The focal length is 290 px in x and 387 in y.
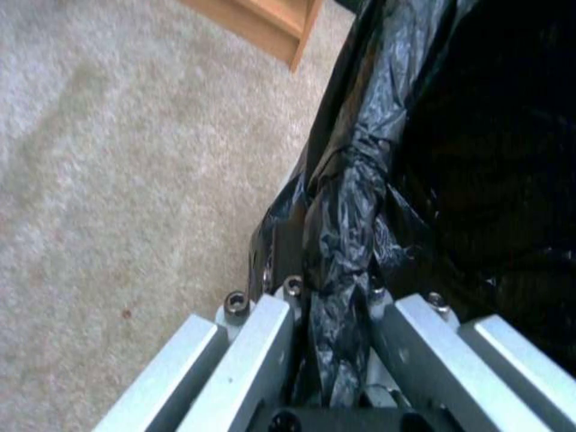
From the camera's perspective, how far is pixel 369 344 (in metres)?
0.098

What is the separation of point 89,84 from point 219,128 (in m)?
0.181

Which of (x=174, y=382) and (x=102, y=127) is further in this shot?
(x=102, y=127)

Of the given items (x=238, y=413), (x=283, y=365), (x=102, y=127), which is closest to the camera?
(x=238, y=413)

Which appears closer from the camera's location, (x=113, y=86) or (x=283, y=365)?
(x=283, y=365)

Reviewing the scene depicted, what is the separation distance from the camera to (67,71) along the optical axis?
399mm

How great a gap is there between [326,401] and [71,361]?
0.299m

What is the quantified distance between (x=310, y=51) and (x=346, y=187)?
61.6 centimetres

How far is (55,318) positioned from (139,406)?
0.305 metres

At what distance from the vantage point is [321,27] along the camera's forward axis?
2.359ft

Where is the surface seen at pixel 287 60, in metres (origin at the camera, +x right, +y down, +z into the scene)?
(-0.001, -0.236, 0.598)

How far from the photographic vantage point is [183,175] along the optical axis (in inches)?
16.00

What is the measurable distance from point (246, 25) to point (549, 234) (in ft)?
1.752

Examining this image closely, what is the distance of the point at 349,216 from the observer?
10.2 cm

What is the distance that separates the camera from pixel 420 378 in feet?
0.257

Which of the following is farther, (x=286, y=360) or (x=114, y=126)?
(x=114, y=126)

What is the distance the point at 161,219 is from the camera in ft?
1.215

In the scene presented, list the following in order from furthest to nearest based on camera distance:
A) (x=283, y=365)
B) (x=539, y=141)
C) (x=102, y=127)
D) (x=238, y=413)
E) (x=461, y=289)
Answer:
(x=102, y=127), (x=461, y=289), (x=539, y=141), (x=283, y=365), (x=238, y=413)

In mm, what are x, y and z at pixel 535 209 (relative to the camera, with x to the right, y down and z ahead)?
(148, -3, 174)

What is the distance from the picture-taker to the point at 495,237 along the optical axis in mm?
189

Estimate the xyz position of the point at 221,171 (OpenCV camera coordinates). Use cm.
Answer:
(-9.7, -4.9, 43.5)

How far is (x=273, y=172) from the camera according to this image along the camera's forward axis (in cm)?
47.4

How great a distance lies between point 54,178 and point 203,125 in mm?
196
